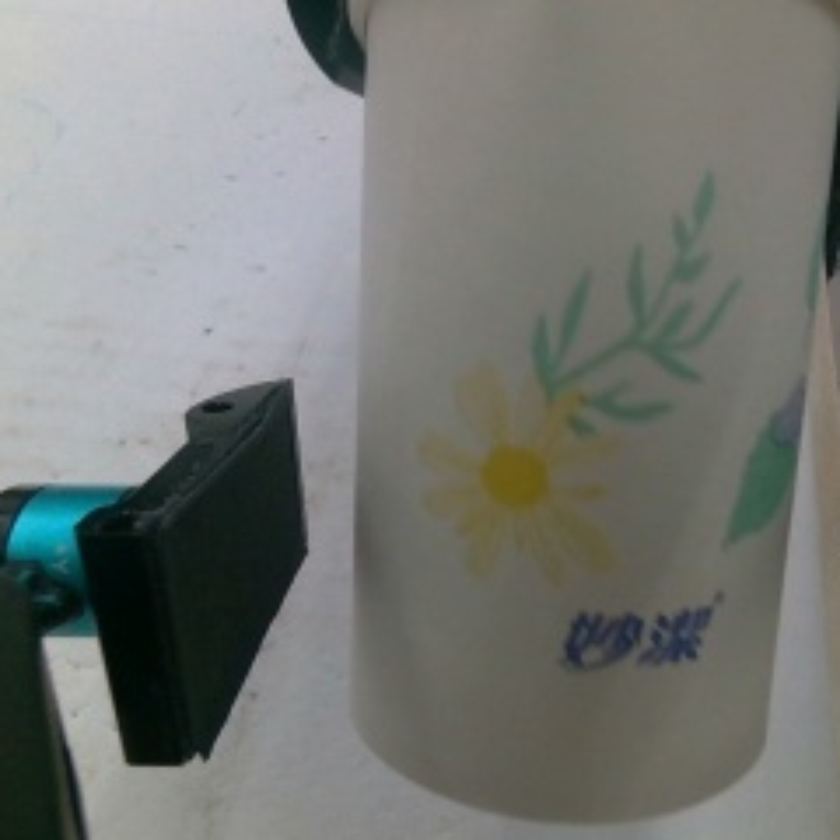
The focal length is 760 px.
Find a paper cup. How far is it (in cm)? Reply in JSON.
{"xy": [596, 166], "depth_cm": 7.4}
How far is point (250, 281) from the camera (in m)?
0.268
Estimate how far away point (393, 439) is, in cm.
8.7
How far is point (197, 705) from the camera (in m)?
0.077
